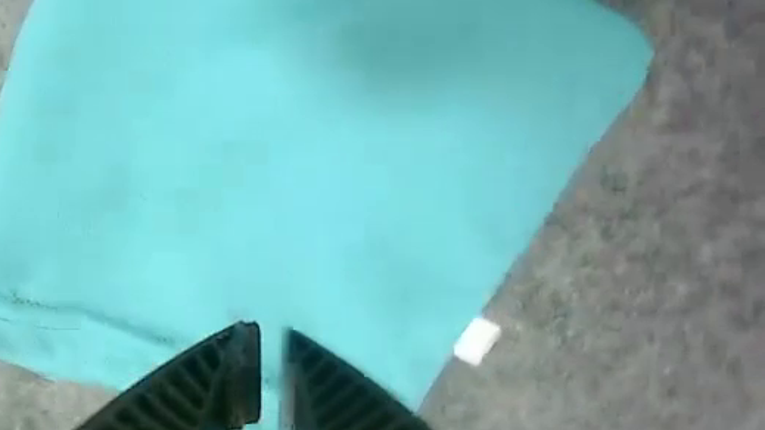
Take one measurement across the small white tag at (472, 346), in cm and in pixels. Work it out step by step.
Real span ≈ 1.6 cm
Edges: (463, 360), (490, 321)
Span in pixels = √((490 - 463)² + (360 - 321)²) = 47 px
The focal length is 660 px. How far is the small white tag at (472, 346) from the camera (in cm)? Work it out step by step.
Depth = focal length · real span / span in pixels = 660 · 1.6 / 47 = 22.5 cm
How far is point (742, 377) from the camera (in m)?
0.215
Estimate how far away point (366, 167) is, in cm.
20.4
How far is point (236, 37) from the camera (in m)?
0.196
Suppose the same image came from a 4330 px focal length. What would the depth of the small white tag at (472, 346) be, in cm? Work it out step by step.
Depth = focal length · real span / span in pixels = 4330 · 1.6 / 47 = 147.4 cm
